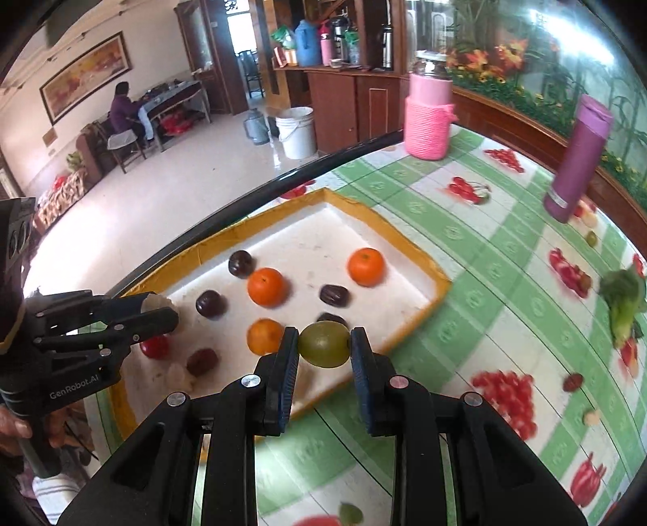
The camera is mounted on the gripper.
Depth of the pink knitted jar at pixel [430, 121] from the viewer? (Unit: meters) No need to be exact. 0.30 meters
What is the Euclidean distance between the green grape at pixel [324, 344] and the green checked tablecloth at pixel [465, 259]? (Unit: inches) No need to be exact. 8 inches
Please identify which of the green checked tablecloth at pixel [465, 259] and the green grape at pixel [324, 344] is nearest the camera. the green grape
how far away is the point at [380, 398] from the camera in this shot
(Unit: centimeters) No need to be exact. 7 centimeters
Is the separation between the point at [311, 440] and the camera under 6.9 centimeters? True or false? false
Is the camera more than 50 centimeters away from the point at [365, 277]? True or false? false
